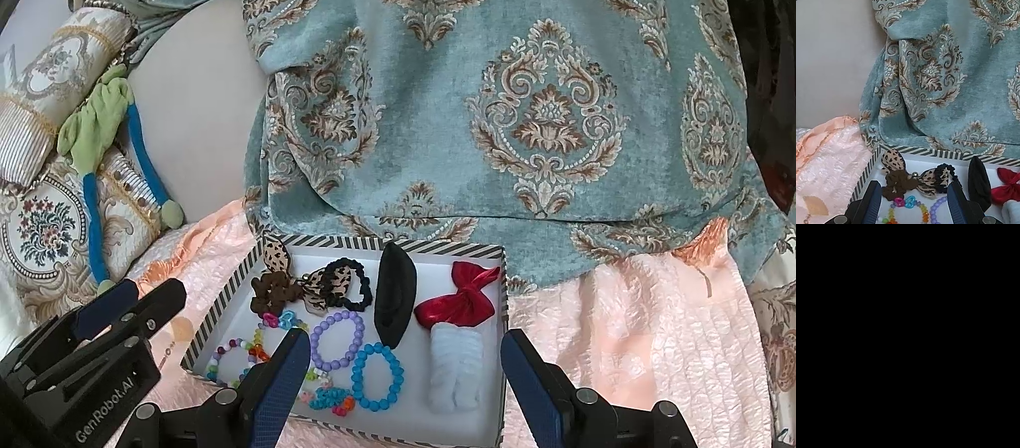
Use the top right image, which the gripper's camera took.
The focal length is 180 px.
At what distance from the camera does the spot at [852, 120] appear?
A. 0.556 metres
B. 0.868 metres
A. 0.556 metres
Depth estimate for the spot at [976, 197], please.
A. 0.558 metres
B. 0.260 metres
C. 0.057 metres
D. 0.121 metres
B. 0.260 metres
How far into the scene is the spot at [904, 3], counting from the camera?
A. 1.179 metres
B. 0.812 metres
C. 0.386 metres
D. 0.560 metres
C. 0.386 metres
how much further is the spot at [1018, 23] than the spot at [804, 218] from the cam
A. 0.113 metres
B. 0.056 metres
A. 0.113 metres
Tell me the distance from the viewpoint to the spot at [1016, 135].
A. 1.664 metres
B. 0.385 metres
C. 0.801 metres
B. 0.385 metres
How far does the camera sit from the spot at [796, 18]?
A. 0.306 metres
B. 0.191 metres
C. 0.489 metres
C. 0.489 metres
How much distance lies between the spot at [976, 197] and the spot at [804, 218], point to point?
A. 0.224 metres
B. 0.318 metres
B. 0.318 metres
